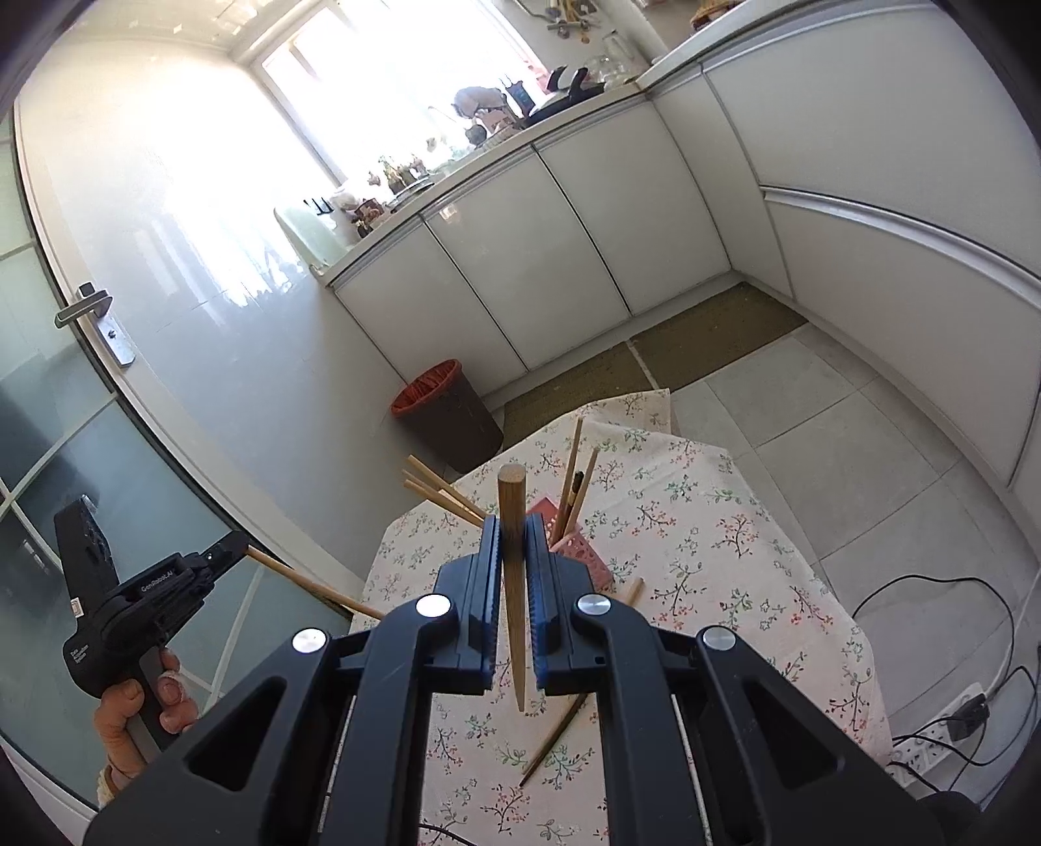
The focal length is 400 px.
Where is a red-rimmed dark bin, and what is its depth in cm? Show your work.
Location: (439, 407)
Edges: (419, 438), (481, 401)
Span in the image = sqrt((481 - 419)^2 + (438 - 401)^2) = 72 px
Real span: about 21.5 cm
Depth = focal length * real span / span in the image = 400 * 21.5 / 72 = 119.4 cm
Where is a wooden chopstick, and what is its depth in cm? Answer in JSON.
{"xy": [558, 729], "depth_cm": 29.7}
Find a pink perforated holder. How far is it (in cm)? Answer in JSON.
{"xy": [572, 545], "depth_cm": 36.5}
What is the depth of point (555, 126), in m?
0.886
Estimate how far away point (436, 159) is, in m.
1.427
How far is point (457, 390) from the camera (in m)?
1.138
